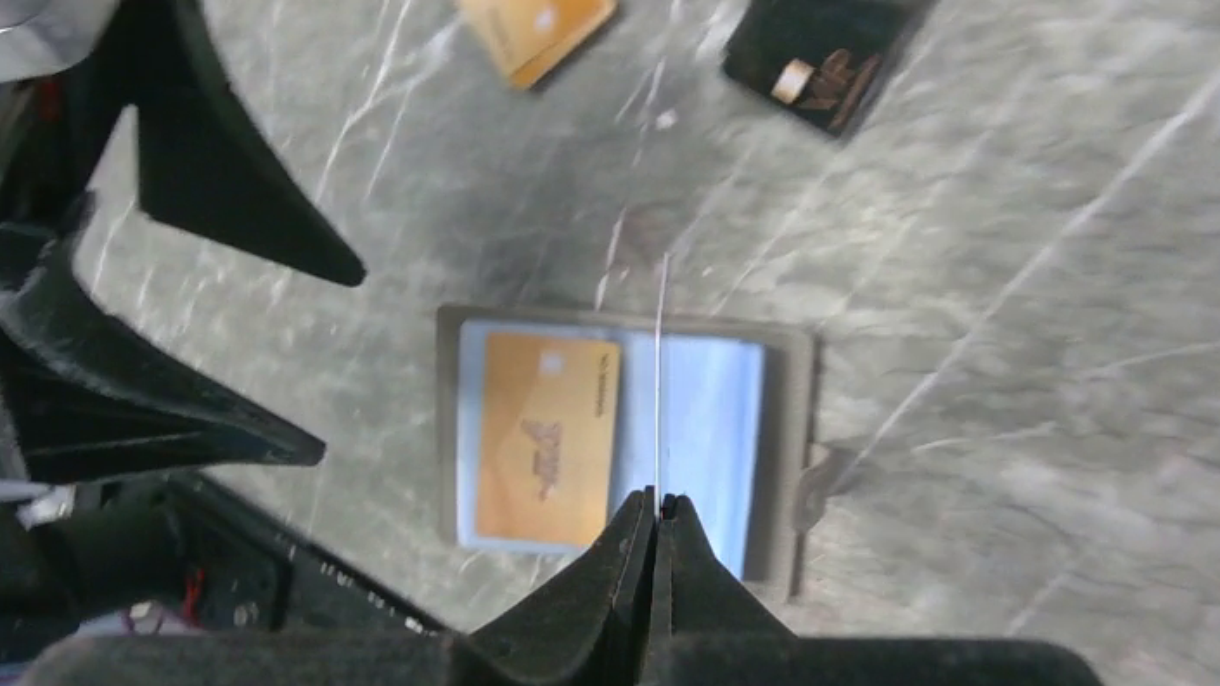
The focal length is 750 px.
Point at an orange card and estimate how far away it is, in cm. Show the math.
Position in the image: (549, 390)
Endpoints: (539, 540), (554, 338)
Apparent span = √((554 - 539)² + (540 - 338)²) = 203 px
Actual span ≈ 8.4 cm
Depth = focal length · actual span / apparent span = 750 · 8.4 / 203 = 31.0 cm
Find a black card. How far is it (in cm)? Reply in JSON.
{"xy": [810, 47], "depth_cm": 25.6}
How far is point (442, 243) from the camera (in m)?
0.346
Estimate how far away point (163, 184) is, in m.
0.255
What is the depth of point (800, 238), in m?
0.273
